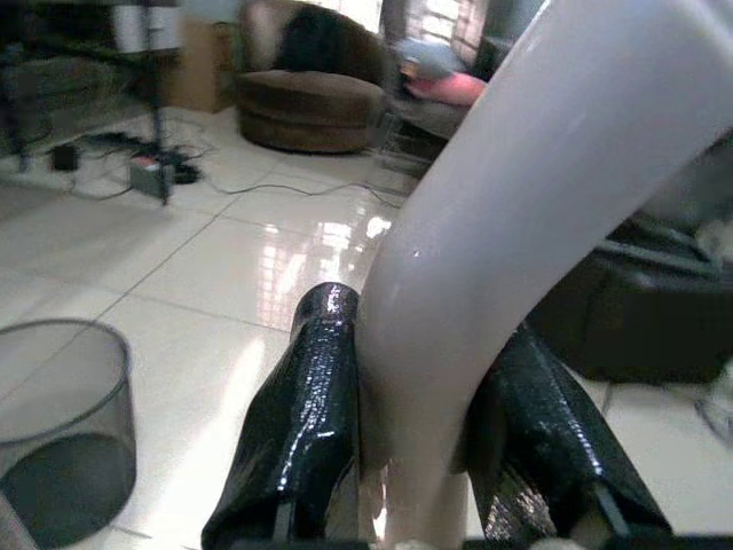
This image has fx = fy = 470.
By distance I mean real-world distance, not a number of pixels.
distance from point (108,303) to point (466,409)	45 inches
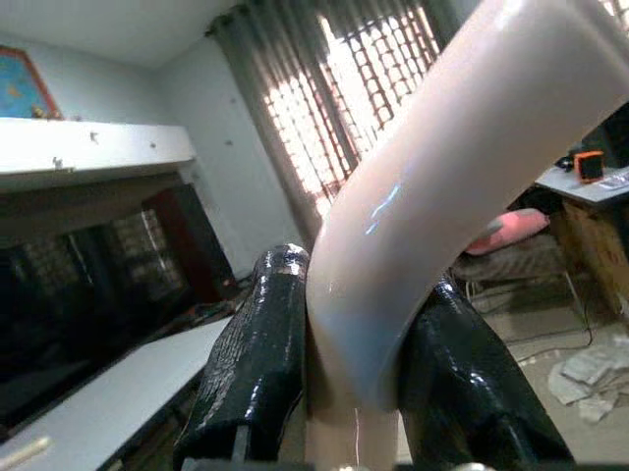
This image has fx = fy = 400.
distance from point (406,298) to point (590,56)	3 inches
